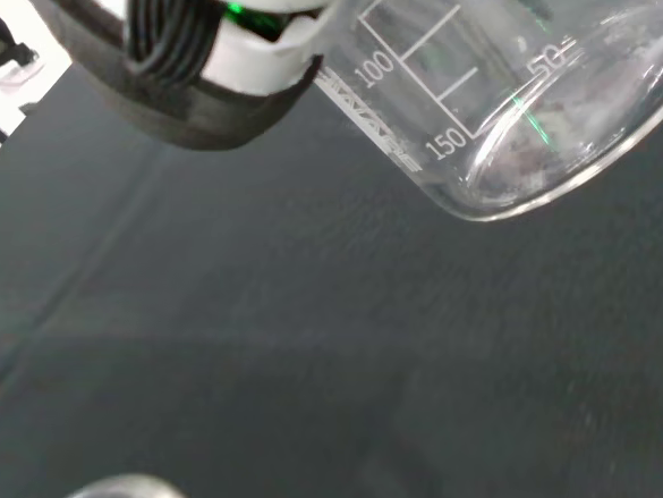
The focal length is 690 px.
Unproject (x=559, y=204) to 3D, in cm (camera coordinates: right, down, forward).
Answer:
(9.1, -1.8, 27.8)

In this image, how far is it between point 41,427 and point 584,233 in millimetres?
269

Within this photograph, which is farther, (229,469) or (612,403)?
(229,469)

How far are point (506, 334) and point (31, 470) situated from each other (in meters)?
0.230

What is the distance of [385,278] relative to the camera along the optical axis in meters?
0.298

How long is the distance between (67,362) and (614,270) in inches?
10.83

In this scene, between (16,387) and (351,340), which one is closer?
(351,340)

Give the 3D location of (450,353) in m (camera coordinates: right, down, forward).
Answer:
(0.044, 0.039, 0.257)

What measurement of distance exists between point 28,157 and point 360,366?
1.405ft

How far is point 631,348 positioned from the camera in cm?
22.4

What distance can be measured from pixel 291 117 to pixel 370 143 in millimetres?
77

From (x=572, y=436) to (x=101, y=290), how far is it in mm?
278

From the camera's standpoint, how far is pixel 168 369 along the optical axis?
0.328m

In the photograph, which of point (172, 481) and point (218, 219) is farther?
point (218, 219)

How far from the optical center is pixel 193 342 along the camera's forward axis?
13.04 inches

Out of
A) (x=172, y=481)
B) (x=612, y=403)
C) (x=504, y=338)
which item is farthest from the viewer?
(x=172, y=481)

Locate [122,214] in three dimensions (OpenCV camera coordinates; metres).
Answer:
(-0.133, -0.022, 0.446)

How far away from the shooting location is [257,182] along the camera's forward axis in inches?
15.54

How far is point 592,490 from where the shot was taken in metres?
0.202

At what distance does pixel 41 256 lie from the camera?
461 mm

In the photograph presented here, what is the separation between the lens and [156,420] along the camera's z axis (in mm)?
309

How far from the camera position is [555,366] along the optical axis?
0.233m

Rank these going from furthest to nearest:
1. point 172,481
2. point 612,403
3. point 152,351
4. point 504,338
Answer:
1. point 152,351
2. point 172,481
3. point 504,338
4. point 612,403
